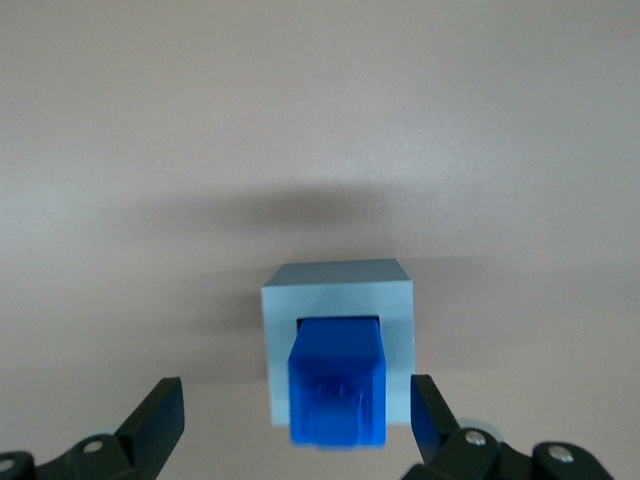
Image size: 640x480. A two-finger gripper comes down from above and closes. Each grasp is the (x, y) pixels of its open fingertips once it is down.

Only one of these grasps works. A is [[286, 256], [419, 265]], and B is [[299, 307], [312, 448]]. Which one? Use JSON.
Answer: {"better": "B", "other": "misses"}

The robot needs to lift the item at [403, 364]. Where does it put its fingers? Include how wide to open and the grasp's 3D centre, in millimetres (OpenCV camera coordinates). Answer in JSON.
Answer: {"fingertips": [[261, 365], [415, 376]], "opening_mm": 84, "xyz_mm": [7, 70, 208]}

